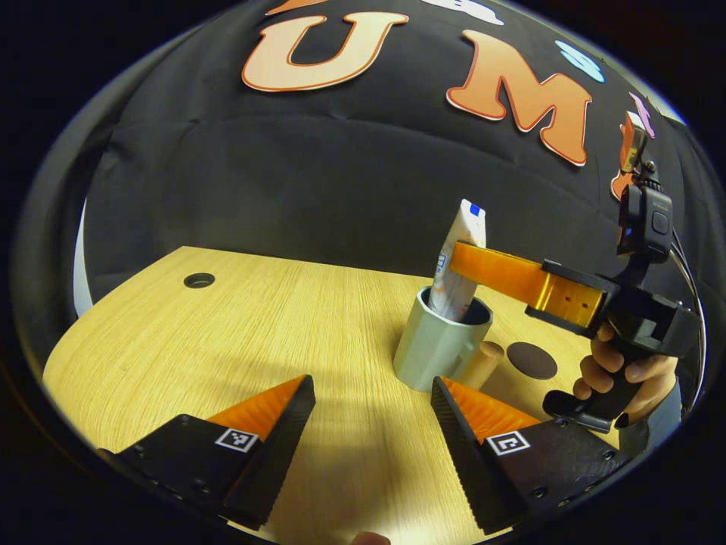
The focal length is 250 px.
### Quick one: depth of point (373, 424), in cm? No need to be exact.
Point (373, 424) lies at roughly 18cm from the camera.

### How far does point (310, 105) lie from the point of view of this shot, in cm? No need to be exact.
The camera sees point (310, 105) at a depth of 34cm.

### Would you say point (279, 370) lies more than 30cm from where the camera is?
no

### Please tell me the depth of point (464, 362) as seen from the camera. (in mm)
Point (464, 362) sits 184mm from the camera.

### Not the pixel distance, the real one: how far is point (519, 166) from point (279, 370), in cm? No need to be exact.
Measured in 3D, the distance from point (519, 166) to point (279, 370) is 57cm.

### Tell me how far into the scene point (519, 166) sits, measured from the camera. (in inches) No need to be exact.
In camera coordinates, point (519, 166) has a depth of 15in.

